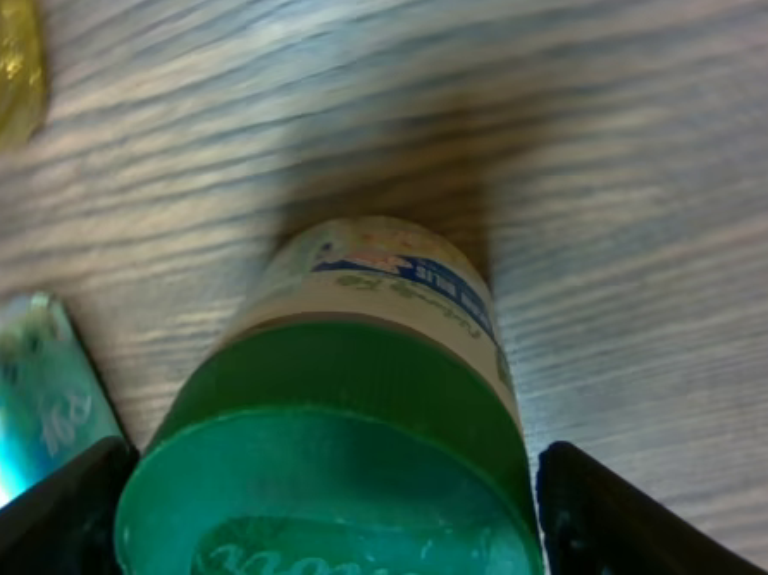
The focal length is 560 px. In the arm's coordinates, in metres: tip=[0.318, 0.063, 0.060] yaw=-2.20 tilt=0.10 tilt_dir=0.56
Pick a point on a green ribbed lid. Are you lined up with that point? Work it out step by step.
Green ribbed lid: pixel (334, 463)
Going straight down, the gripper lands at: (374, 293)
Error right in the picture ≈ -0.001 m
Error up in the picture ≈ 0.019 m (measured in the arm's xy plane; from this camera angle, the point appears below the landing spot)
Picture right, in the arm's axes = (cos(yaw), sin(yaw)) = (cos(-2.20), sin(-2.20)) = (-0.589, -0.808)
Picture up, in the arm's axes = (-sin(yaw), cos(yaw)) = (0.808, -0.589)
Move = error right * picture right + error up * picture up = -0.001 * (-0.589, -0.808) + 0.019 * (0.808, -0.589) = (0.016, -0.010) m
Target = tip + move = (0.318, 0.063) + (0.016, -0.010) = (0.334, 0.053) m
Distance to move = sqrt(0.016^2 + (-0.010)^2) = 0.019 m
Lined up (within 0.02 m)? 0.019 < 0.02, so yes
